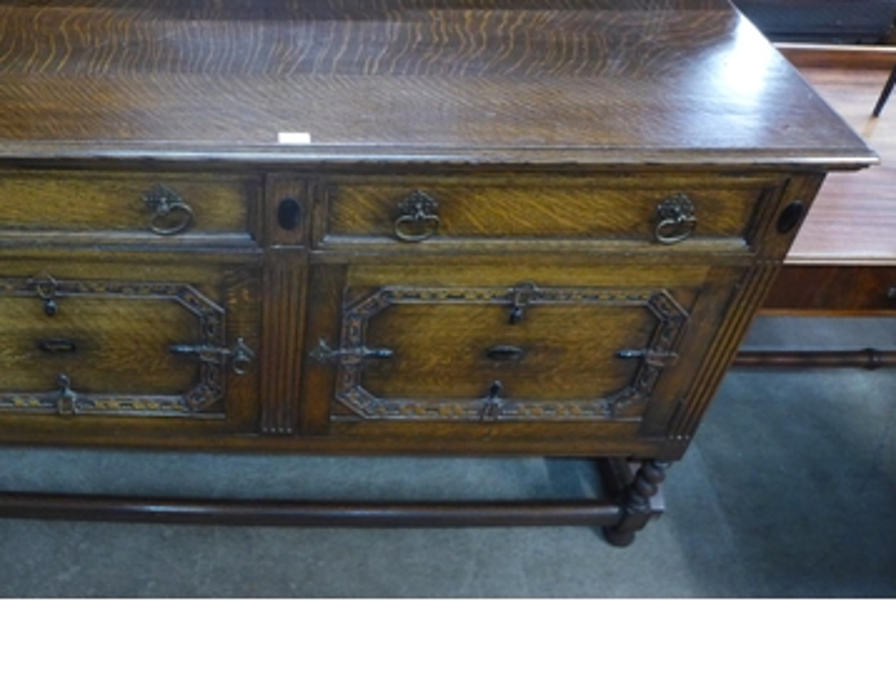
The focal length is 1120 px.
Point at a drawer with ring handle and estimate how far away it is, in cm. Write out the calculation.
Position in the image: (539, 209)
Opposite edges: (324, 214), (759, 204)
Span in pixels = √((759 - 324)² + (214 - 204)²) = 435 px
True span ≈ 56.1 cm
Distance from the camera = focal length × true span / span in pixels = 1120 × 56.1 / 435 = 144.4 cm
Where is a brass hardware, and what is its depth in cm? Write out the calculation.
Position in the image: (224, 354)
Opposite edges: (171, 347), (251, 359)
Span in pixels = √((251 - 171)² + (359 - 347)²) = 81 px
True span ≈ 11.7 cm
Distance from the camera = focal length × true span / span in pixels = 1120 × 11.7 / 81 = 161.8 cm
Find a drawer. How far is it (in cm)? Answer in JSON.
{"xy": [23, 206], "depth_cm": 144.7}
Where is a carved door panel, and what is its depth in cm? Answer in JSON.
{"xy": [58, 337], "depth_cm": 160.8}
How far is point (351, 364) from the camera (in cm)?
161.7
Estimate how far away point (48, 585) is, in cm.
183.8
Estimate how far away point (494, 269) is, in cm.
151.3
